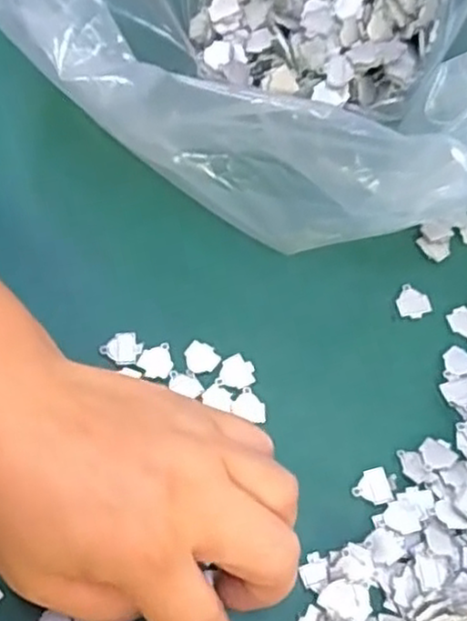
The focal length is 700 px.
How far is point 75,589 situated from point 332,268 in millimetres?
179

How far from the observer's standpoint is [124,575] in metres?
0.20

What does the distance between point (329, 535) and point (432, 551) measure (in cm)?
3.9

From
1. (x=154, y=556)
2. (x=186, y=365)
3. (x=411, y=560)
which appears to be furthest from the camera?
(x=186, y=365)

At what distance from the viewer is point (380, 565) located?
10.27 inches

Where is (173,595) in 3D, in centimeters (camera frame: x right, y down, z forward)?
(-1.8, 8.5, 20.2)

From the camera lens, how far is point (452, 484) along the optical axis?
0.28 metres

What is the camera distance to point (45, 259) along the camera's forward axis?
312 millimetres

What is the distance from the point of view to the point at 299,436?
0.29 metres

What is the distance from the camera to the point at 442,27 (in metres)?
0.35

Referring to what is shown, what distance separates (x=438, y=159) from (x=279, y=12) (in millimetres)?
108

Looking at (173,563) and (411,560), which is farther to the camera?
(411,560)

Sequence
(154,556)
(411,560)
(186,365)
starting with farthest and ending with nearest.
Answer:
(186,365)
(411,560)
(154,556)

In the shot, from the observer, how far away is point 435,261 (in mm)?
331

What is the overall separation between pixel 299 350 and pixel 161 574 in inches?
5.01

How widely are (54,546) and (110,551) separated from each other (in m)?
0.02

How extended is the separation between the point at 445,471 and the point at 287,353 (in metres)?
0.08

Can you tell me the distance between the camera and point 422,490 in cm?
27.8

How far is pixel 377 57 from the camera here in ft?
1.10

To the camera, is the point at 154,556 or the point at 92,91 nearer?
the point at 154,556

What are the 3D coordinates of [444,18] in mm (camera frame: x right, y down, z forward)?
(98, -134, 347)

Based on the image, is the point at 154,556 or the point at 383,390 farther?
the point at 383,390

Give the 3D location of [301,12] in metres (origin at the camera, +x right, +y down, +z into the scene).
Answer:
(0.031, -0.138, 0.344)
